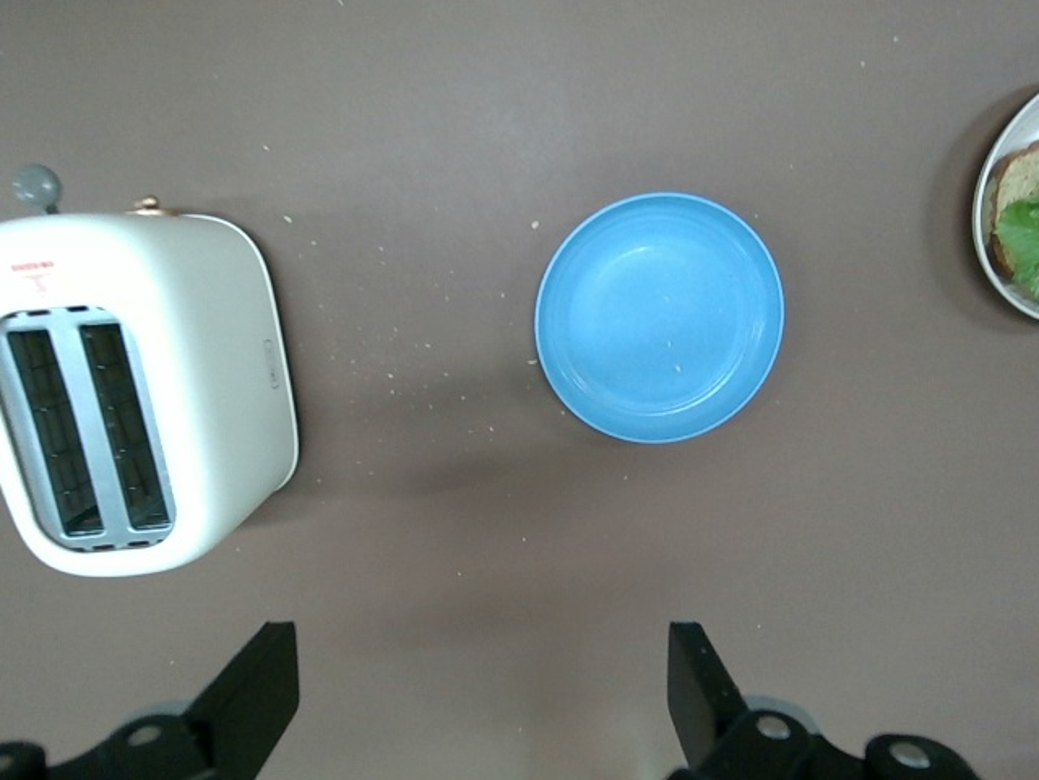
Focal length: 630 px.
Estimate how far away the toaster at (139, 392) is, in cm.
37.9
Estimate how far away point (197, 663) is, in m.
0.593
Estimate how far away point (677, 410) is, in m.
0.531
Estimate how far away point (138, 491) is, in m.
0.395
